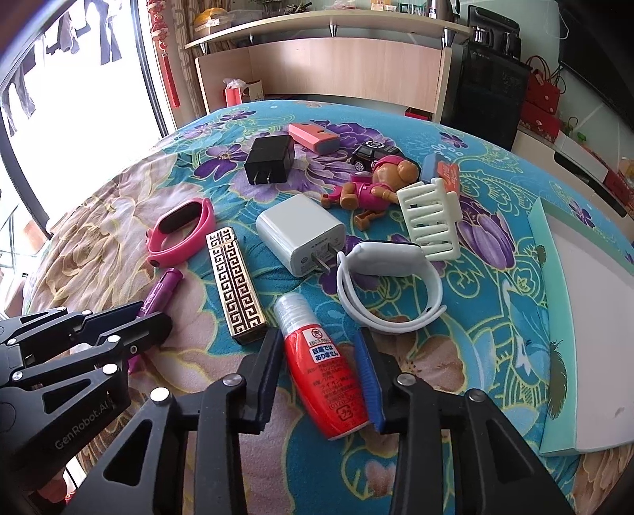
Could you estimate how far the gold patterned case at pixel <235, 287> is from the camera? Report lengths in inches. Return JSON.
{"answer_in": 5}
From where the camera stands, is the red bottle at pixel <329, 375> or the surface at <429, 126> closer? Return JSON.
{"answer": "red bottle at pixel <329, 375>"}
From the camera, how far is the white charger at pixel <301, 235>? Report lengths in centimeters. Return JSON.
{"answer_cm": 14}
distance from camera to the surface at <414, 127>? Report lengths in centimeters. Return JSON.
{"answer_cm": 29}
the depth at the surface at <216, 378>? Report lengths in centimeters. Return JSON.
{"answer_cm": 11}
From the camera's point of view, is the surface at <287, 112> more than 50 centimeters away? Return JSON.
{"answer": false}
